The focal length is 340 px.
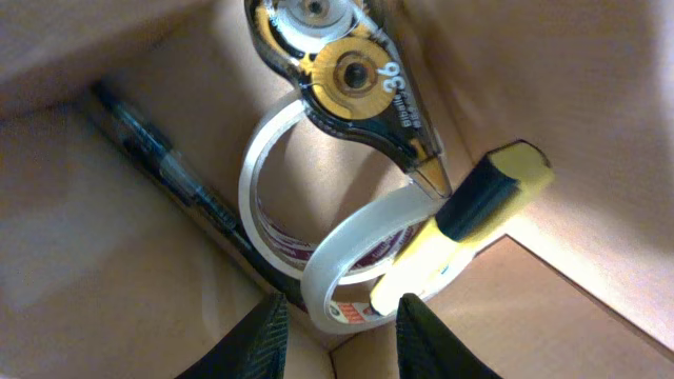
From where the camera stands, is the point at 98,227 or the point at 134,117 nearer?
the point at 98,227

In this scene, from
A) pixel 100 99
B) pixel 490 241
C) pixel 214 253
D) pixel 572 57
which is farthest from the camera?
pixel 490 241

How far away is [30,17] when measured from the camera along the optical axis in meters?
0.062

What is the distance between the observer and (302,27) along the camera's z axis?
96 millimetres

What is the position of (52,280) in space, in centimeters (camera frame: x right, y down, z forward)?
(-7.1, 2.2, 8.4)

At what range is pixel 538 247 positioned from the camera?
0.575 feet

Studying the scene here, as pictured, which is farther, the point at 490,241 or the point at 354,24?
the point at 490,241

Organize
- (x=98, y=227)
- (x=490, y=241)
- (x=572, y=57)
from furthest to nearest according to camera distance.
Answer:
(x=490, y=241) > (x=98, y=227) > (x=572, y=57)

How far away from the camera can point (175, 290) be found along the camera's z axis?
12.3 centimetres

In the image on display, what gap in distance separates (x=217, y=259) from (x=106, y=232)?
0.193ft

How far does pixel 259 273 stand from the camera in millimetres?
172

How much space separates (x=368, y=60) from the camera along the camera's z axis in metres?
0.099

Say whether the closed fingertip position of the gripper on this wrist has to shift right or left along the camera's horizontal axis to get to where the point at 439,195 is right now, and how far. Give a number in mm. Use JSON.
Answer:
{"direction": "right", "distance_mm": 36}

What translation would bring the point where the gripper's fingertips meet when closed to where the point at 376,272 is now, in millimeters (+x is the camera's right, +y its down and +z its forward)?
(18, 5, 65)

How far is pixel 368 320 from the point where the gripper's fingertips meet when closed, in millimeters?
86

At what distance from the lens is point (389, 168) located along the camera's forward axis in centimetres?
17.1

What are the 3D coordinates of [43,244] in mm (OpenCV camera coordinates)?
(-76, 14, 87)

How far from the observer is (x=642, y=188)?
0.297ft

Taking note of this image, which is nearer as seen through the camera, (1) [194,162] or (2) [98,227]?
(2) [98,227]

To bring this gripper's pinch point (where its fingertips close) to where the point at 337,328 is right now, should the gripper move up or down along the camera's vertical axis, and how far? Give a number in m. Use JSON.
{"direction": "down", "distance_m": 0.034}

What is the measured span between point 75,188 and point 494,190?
0.125 m

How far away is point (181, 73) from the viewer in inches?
5.27

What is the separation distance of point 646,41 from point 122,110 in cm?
15.8

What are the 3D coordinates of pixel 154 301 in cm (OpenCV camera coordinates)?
(-6.0, 3.6, 11.0)

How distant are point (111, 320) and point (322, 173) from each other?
0.328 feet

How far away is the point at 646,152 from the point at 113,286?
0.147m

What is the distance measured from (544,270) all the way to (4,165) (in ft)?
0.707
